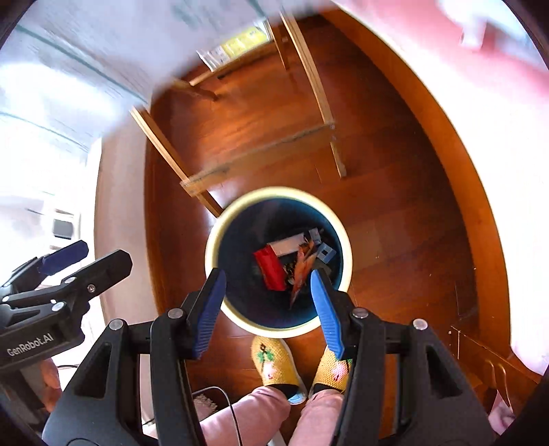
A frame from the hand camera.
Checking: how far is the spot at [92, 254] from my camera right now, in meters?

Approx. 0.426 meters

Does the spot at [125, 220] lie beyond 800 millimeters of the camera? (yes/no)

No

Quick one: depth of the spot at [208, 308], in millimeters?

Approx. 87 millimeters

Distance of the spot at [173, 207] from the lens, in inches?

Approx. 31.0 inches

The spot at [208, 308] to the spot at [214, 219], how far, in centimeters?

Approx. 64.5 centimeters

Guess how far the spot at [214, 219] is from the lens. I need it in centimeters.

Approx. 70.9 centimeters

